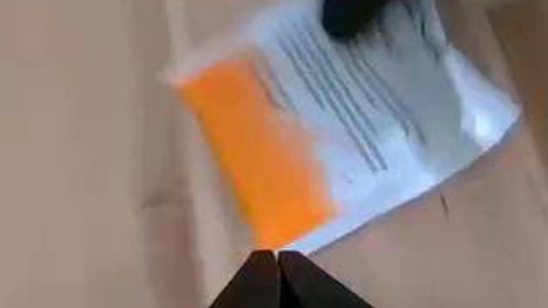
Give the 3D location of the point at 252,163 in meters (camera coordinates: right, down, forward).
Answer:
(-0.006, 0.003, 0.149)

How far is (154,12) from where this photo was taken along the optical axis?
17.5 centimetres

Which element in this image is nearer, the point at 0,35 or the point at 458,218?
the point at 458,218

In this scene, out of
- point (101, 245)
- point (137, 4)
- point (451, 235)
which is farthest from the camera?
point (137, 4)

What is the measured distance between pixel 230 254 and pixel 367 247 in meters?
0.04

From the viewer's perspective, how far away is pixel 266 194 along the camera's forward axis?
0.475ft

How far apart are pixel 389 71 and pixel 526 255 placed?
56mm

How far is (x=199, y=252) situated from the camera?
0.14 meters

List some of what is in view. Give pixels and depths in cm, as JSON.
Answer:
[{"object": "blurred orange-and-white sachet", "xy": [333, 125], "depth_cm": 14.7}]

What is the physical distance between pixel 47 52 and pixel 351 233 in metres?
0.12

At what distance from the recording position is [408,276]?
13.1 centimetres

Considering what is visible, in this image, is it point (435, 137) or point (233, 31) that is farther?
point (233, 31)

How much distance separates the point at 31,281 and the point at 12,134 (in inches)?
1.95

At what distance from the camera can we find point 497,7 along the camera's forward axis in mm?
148

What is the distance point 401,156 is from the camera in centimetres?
13.9

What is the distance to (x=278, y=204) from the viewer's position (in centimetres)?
14.3

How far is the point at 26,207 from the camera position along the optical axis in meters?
0.16

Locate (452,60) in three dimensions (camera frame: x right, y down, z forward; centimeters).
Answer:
(4.5, -2.3, 14.5)
